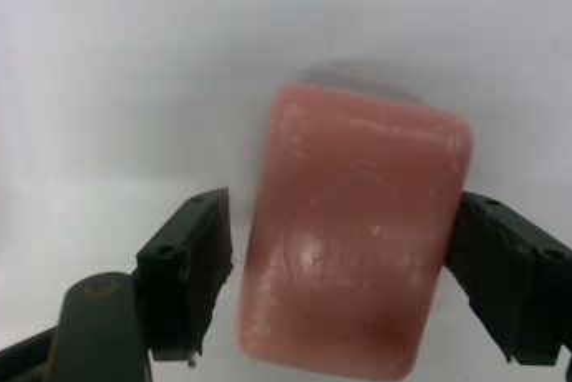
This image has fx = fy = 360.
[request] What's the biggest dimension of the pink soap bar, in inches? Digits only.
[reply] 3.0
